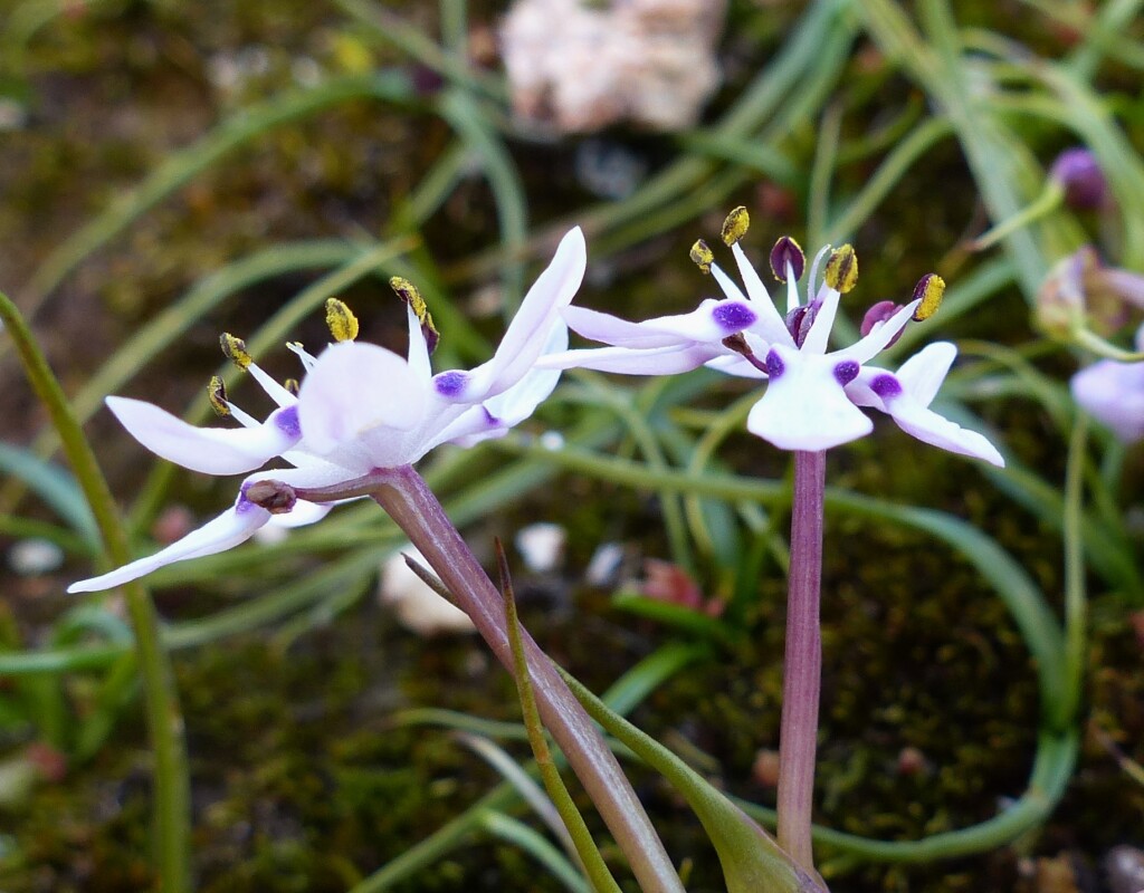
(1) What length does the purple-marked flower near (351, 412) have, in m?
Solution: About 0.022m, I think.
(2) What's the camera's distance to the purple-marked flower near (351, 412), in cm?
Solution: That's 5.6cm.
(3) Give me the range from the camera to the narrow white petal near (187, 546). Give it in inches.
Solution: 2.3in or so.
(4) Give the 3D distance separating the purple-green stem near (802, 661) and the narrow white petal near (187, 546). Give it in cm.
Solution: ~2.4cm
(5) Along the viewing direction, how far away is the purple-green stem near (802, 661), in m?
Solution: Roughly 0.061m.
